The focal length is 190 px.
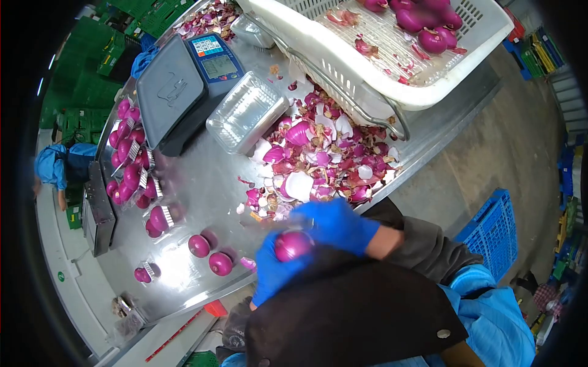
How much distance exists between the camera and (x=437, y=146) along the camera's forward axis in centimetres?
40.3

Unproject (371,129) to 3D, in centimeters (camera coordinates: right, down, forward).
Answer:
(14.1, -12.9, 40.8)

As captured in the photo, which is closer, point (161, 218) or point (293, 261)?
point (293, 261)

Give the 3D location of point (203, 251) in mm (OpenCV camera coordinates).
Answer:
(-327, 204, 490)

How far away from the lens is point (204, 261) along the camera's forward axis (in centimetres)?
54.1

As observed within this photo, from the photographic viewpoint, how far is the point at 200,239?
481 millimetres

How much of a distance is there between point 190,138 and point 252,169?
0.884 ft

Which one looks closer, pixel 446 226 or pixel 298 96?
pixel 298 96

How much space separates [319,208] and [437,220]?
5.290 feet

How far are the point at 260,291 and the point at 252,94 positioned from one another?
43.6cm

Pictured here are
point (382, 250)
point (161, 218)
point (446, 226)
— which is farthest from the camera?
point (446, 226)

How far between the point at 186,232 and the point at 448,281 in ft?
2.38

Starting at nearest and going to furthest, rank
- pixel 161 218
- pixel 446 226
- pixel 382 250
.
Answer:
pixel 382 250 < pixel 161 218 < pixel 446 226

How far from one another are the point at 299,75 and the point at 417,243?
0.36 m

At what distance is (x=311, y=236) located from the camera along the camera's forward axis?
1.067 feet

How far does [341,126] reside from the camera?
39.9 cm

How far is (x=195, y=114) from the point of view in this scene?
0.41 m

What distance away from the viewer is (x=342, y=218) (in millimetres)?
280

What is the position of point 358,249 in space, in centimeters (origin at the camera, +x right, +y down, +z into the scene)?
(8.0, 10.6, 29.1)

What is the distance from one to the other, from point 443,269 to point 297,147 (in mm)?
371

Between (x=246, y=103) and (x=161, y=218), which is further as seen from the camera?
(x=161, y=218)

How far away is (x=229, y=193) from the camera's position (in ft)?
1.63

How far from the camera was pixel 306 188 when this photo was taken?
0.41 m
